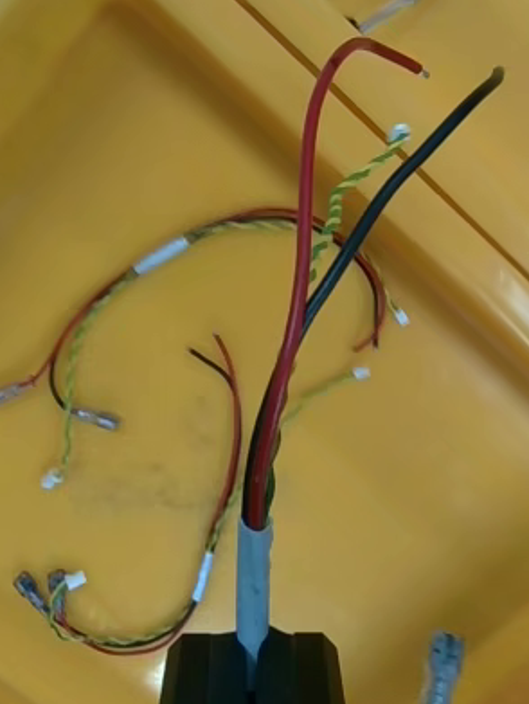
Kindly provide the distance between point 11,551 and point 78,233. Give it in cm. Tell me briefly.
Going straight from point 11,551 to point 78,233 covers 14.4 centimetres.

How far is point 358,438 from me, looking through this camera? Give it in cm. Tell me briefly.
In this image, the depth of point 358,438 is roughly 30.2 centimetres.

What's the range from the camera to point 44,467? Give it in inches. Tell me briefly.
Point 44,467 sits 11.9 inches from the camera.

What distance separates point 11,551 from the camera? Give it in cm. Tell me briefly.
Point 11,551 lies at roughly 31.3 centimetres from the camera.

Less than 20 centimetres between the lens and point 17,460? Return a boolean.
false

